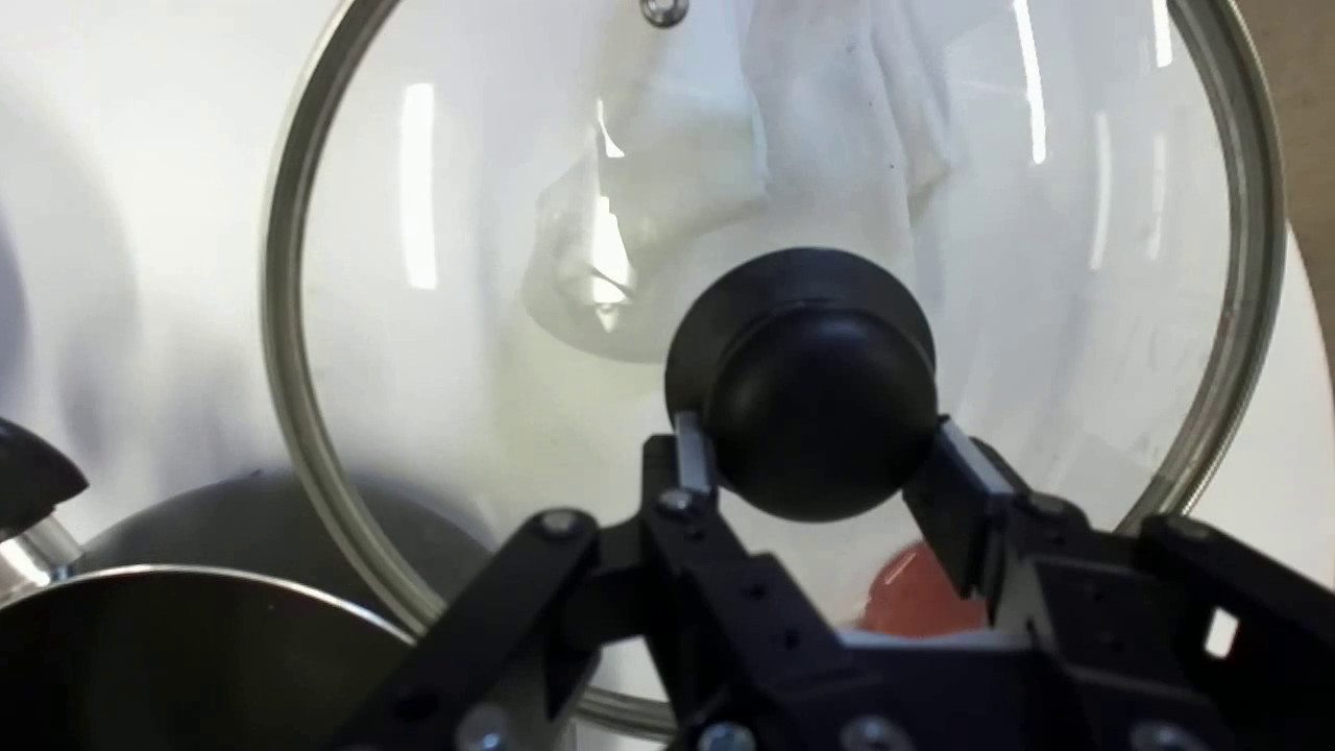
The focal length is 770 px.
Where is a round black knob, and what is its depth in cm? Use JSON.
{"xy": [818, 412], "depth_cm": 15.1}
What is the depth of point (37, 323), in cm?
33.6
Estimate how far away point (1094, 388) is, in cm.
33.9
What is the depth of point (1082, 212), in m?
0.319
